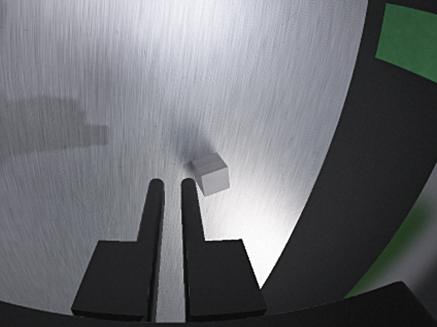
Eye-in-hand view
What is the separation between the fingertips and the block, in centimetres? -> 10.4cm
